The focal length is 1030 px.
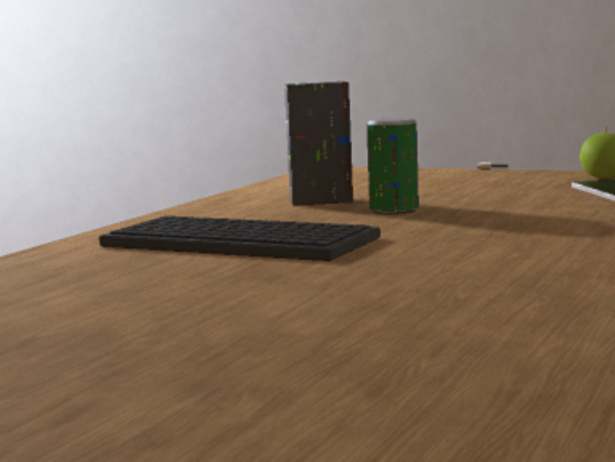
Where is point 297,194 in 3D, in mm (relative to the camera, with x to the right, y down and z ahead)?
(-13, -51, 1447)

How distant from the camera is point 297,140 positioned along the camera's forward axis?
1.43 meters

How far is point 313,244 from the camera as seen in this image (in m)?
1.09

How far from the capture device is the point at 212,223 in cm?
124.1

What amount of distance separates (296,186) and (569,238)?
43.7 cm

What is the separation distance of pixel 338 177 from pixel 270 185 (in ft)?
0.80

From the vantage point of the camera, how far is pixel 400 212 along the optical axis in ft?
4.40

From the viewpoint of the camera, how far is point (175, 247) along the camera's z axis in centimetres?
116.5

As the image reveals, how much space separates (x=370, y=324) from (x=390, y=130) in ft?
1.74

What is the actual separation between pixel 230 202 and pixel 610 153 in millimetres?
575

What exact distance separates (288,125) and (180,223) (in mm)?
266

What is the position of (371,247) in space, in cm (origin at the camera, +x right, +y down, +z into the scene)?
(7.1, 1.9, 114.0)

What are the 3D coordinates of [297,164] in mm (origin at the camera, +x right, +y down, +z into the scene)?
(-13, -93, 1439)

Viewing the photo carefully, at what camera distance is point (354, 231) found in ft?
3.76

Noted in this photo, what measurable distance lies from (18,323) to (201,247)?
294 millimetres

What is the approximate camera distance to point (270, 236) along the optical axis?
114.1cm

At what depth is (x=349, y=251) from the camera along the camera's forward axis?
1.12 m

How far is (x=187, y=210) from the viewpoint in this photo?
1449mm
